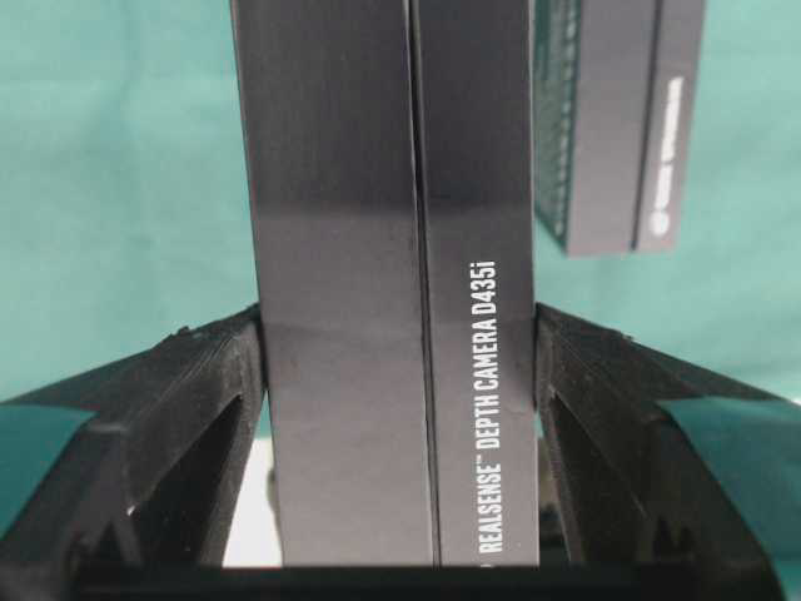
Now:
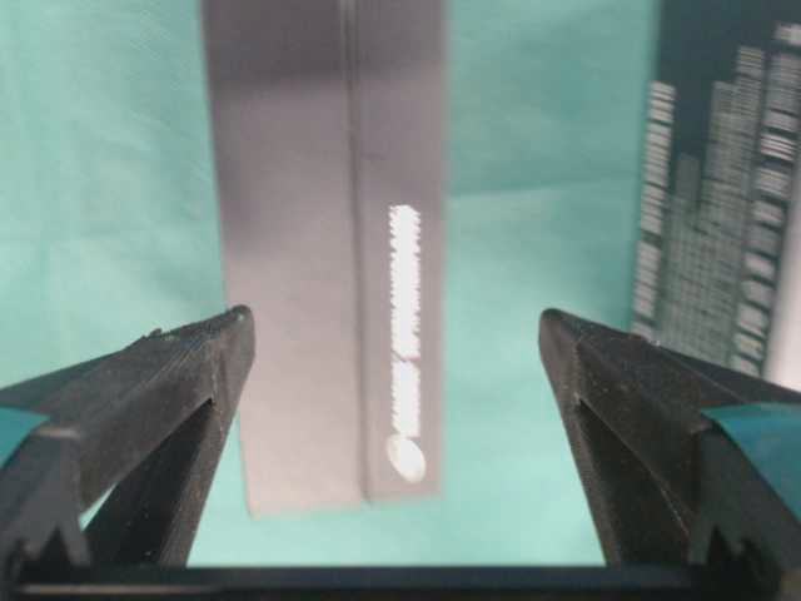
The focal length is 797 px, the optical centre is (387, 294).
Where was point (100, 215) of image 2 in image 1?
[163, 63]
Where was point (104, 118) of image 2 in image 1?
out of view
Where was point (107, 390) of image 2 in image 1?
on the gripper
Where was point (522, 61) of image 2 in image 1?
out of view
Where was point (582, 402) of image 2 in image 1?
on the gripper
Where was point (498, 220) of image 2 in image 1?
hidden
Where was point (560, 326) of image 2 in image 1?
on the gripper
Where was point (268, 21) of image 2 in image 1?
out of view
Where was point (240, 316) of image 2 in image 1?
on the gripper
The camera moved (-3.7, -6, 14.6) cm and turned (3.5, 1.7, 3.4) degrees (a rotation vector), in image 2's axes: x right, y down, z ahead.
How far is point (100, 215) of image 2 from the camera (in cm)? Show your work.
Same point in image 1: (163, 63)
Lens distortion: small
Corrected for the turn = (163, 63) rotated by (-3.5, -1.7, -3.4) degrees = (129, 127)
Shift in y = 127 − 215 = -88 px
Pixels from centre = 127 − 294 = -167 px
Depth = (focal length × move down − pixels from centre × move ahead) / shift = (797 × (-6) − (-167) × 14.6) / (-88) = (-4782 − (-2438.2)) / (-88) = -2343.8 / (-88) = 26.6 cm
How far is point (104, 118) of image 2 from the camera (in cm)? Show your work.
Same point in image 1: out of view, so can't triangulate
Depth ≈ 25.0 cm
